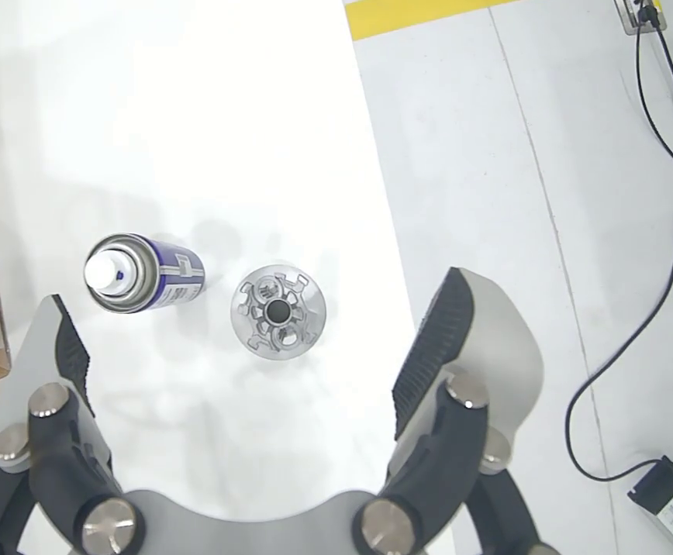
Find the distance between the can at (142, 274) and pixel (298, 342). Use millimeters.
98 millimeters
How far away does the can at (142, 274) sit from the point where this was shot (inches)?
7.1 inches
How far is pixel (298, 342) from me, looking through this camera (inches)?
8.9 inches
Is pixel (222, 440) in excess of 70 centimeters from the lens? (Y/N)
N
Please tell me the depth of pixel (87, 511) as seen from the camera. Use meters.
0.056 meters
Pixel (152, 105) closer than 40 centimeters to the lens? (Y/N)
Y
